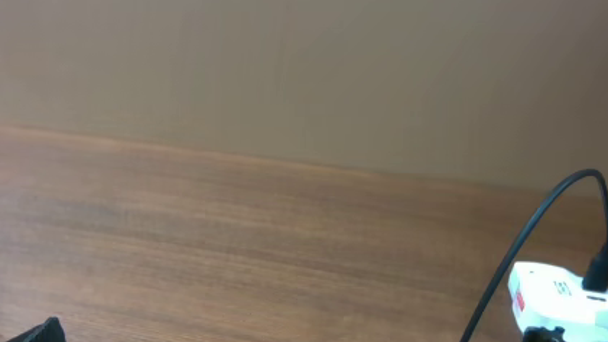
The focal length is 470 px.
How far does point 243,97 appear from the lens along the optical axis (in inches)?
23.84

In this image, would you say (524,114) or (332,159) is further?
(332,159)

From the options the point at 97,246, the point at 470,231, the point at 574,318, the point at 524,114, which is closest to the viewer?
the point at 574,318

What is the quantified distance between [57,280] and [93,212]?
0.11 m

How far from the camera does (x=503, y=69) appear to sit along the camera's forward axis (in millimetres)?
541

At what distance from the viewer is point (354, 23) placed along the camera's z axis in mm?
545

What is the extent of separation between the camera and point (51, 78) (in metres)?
0.64

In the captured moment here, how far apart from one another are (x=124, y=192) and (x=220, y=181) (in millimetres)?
109

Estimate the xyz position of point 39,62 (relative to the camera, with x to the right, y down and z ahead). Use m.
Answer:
(-0.362, -0.148, 0.631)

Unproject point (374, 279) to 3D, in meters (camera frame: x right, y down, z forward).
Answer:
(0.062, 0.096, 0.414)

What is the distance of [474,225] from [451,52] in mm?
198

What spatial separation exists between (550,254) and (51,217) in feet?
1.65

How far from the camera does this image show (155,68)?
60.8cm

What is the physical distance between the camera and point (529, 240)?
48.9 centimetres

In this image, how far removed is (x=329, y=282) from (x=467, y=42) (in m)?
0.32

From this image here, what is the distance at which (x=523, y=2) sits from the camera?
508mm

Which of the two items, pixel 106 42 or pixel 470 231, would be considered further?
pixel 106 42

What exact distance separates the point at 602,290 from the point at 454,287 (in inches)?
4.52

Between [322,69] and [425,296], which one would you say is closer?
[425,296]

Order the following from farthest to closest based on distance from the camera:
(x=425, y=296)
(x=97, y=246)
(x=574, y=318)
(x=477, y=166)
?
1. (x=477, y=166)
2. (x=97, y=246)
3. (x=425, y=296)
4. (x=574, y=318)

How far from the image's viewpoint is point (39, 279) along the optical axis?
380 millimetres

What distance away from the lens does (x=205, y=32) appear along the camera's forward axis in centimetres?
57.7

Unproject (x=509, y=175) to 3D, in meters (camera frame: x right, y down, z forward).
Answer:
(0.258, 0.006, 0.594)
